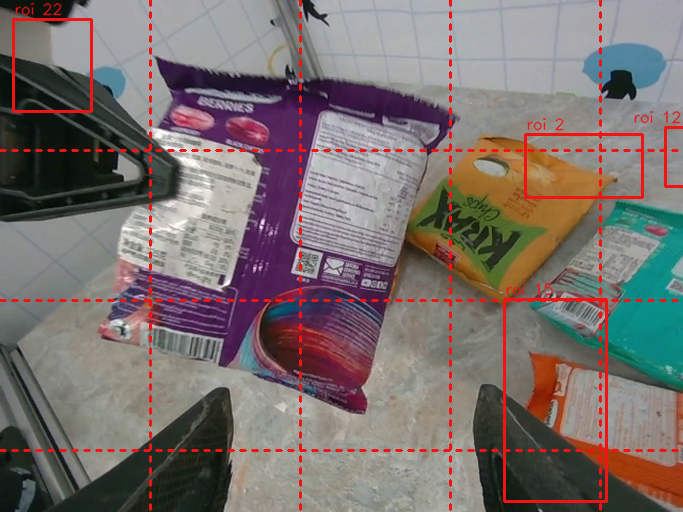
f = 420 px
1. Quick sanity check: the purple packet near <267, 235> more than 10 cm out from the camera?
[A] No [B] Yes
[B] Yes
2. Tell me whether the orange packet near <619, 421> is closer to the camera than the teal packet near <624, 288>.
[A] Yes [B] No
[A] Yes
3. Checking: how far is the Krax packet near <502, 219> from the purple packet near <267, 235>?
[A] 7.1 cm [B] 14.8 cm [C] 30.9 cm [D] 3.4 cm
[C] 30.9 cm
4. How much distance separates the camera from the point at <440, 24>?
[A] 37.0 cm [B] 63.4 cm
[B] 63.4 cm
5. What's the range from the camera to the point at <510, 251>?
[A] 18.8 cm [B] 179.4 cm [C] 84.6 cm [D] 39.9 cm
[D] 39.9 cm
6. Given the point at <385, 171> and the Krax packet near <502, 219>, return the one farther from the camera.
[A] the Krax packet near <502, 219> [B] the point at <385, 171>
[A] the Krax packet near <502, 219>
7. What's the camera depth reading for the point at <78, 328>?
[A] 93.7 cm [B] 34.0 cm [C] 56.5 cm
[C] 56.5 cm
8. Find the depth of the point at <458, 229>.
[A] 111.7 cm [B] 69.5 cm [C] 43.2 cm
[C] 43.2 cm
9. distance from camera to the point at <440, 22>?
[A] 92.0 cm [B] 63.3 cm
[B] 63.3 cm
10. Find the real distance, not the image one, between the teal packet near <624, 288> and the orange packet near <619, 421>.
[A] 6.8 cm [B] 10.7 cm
[B] 10.7 cm
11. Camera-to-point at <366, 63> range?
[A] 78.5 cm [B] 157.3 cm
[A] 78.5 cm
